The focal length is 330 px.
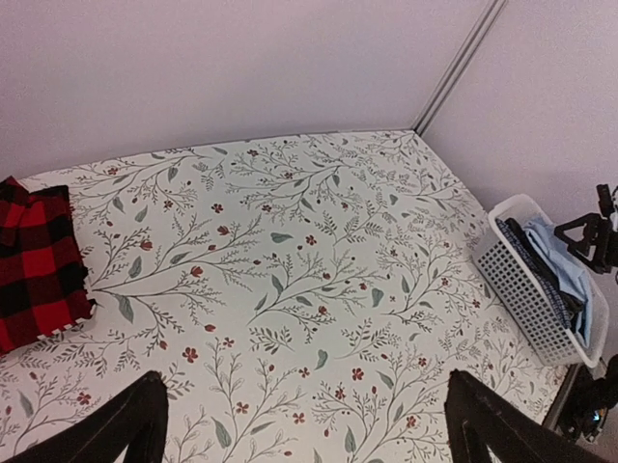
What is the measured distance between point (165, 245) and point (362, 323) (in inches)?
10.77

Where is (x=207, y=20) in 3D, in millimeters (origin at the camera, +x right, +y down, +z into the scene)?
(-131, -275, 366)

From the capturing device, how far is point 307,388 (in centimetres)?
33.8

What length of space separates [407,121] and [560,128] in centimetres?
40.2

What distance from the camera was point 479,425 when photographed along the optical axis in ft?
0.229

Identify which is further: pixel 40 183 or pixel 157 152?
pixel 157 152

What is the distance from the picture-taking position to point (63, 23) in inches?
10.16

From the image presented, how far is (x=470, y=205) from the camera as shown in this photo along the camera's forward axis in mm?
700

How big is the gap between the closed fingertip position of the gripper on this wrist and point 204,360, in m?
0.268

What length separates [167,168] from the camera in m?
0.468

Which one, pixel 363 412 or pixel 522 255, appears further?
pixel 522 255

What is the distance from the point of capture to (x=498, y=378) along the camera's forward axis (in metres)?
0.425

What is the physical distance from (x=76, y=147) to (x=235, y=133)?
0.275 metres

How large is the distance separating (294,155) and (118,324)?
1.340 feet

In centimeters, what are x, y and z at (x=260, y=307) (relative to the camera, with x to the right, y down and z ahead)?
(-5.5, 9.6, 38.4)

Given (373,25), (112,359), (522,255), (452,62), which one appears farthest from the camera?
(452,62)

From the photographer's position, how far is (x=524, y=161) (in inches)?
25.77

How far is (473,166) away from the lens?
30.46 inches

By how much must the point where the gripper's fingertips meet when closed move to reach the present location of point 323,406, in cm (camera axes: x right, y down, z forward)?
(2.0, 14.9, 23.7)

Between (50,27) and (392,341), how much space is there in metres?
0.585

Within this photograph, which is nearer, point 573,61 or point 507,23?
point 573,61

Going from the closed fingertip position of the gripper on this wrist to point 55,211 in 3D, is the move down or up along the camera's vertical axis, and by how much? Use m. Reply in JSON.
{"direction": "up", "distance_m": 0.071}

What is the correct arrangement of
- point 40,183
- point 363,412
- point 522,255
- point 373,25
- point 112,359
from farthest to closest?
1. point 373,25
2. point 522,255
3. point 40,183
4. point 363,412
5. point 112,359

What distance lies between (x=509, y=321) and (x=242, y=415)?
48.8 centimetres

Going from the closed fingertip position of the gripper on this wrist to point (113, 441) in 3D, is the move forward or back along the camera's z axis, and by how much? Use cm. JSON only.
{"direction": "back", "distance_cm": 3.4}

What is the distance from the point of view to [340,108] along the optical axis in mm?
657

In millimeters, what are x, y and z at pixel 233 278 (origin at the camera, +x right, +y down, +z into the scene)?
(-89, 63, 395)
